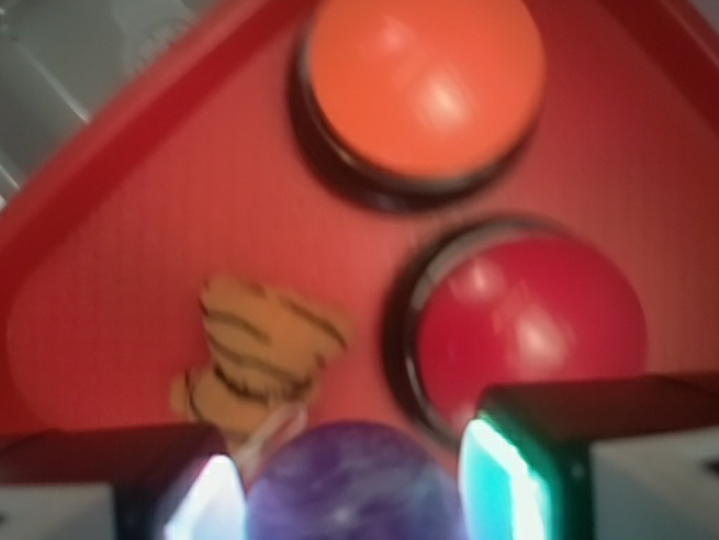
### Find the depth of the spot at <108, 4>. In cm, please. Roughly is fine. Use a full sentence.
The spot at <108, 4> sits 23 cm from the camera.

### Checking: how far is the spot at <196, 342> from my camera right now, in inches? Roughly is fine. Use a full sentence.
In camera coordinates, the spot at <196, 342> has a depth of 6 in.

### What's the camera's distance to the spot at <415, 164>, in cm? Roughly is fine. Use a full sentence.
The spot at <415, 164> appears at a camera distance of 14 cm.

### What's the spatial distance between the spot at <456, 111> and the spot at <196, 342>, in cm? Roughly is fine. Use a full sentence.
distance from the spot at <456, 111> to the spot at <196, 342> is roughly 12 cm

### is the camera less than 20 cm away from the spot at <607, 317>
Yes

